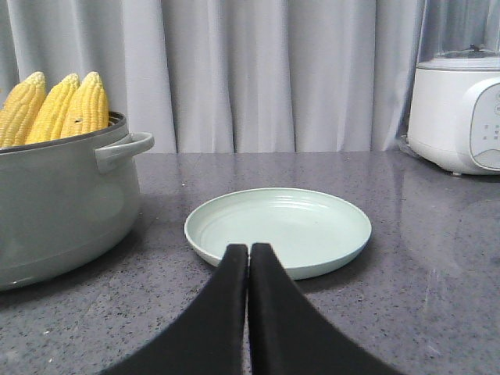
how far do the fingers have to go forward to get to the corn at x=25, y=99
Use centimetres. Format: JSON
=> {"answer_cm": 36.5}
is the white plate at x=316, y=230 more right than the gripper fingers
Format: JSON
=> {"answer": true}
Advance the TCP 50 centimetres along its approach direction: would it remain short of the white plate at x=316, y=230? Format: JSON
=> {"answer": false}
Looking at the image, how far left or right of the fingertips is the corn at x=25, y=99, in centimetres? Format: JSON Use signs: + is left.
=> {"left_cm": 26.1}
